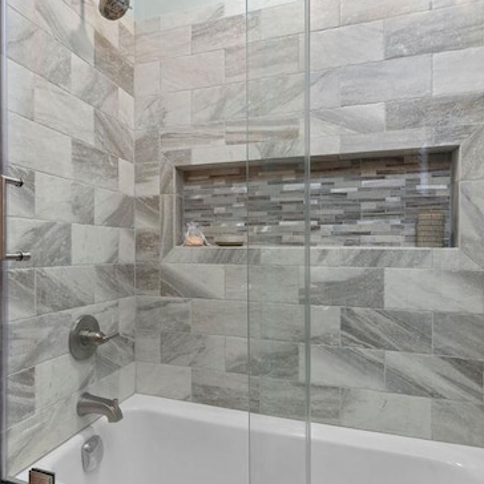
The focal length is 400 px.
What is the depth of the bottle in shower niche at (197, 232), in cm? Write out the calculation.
Edges: (183, 243), (208, 243)
Real size: about 12.0 cm
Size in pixels = 208 - 183 = 25 px
Distance from the camera = focal length * real size / size in pixels = 400 * 12.0 / 25 = 192.0 cm
